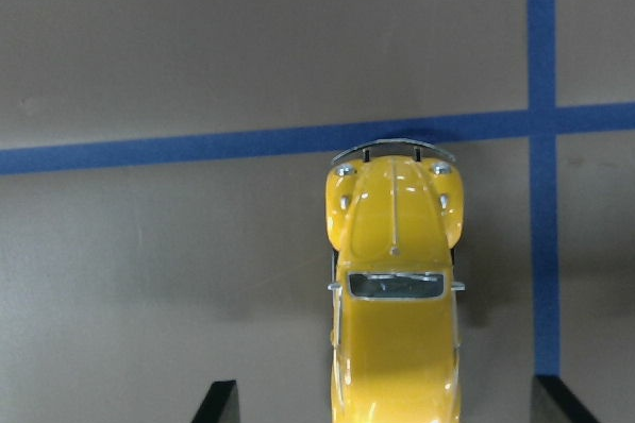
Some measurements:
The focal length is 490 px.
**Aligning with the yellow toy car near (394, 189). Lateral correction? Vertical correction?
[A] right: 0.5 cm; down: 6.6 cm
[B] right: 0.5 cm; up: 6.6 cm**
[B]

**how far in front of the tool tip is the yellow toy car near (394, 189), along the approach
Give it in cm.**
1.3 cm

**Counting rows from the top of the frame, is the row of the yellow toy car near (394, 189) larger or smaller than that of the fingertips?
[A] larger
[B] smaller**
[B]

